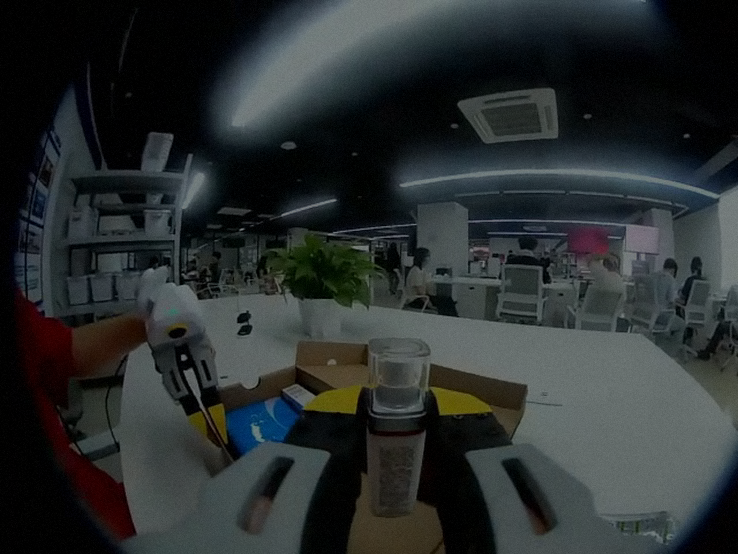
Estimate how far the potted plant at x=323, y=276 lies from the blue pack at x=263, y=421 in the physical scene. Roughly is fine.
A string stretched from the blue pack at x=263, y=421 to the potted plant at x=323, y=276 would measure 529 millimetres.
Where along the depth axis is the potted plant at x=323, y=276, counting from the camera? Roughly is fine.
The depth of the potted plant at x=323, y=276 is 720 millimetres.
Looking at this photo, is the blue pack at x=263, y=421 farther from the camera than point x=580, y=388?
nope
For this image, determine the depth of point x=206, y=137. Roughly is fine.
The depth of point x=206, y=137 is 2031 millimetres.
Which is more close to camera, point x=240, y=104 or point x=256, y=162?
Point x=240, y=104 and point x=256, y=162 differ in depth, and the closer of them is point x=240, y=104.
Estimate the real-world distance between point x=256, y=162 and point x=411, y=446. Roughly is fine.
distance from point x=256, y=162 to point x=411, y=446 is roughly 3951 millimetres
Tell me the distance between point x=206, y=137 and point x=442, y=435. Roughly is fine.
The actual distance between point x=206, y=137 and point x=442, y=435 is close to 3574 millimetres.
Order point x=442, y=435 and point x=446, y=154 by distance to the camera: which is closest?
Of point x=446, y=154 and point x=442, y=435, the one nearer the lens is point x=442, y=435.
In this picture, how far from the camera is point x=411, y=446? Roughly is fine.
From the look of it, point x=411, y=446 is 92 millimetres from the camera.
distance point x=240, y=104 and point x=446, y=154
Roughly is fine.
The 3D distance between point x=240, y=104 and point x=446, y=154 comes to 2664 millimetres.
